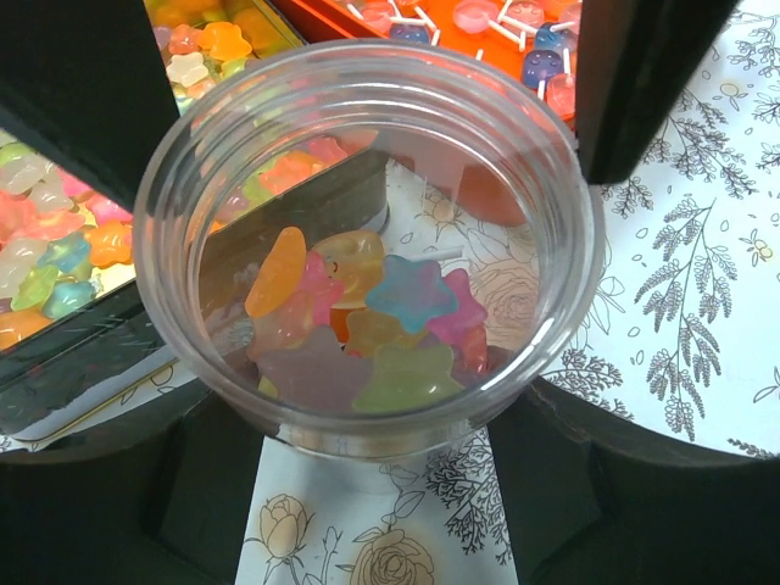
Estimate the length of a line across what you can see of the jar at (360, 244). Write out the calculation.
Real span ≈ 6.5 cm
Opposite edges: (215, 390), (520, 85)
Span in pixels = √((520 - 215)² + (390 - 85)²) = 431 px
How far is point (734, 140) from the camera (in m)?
0.23
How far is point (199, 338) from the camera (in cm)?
7.0
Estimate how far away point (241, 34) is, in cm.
24.5
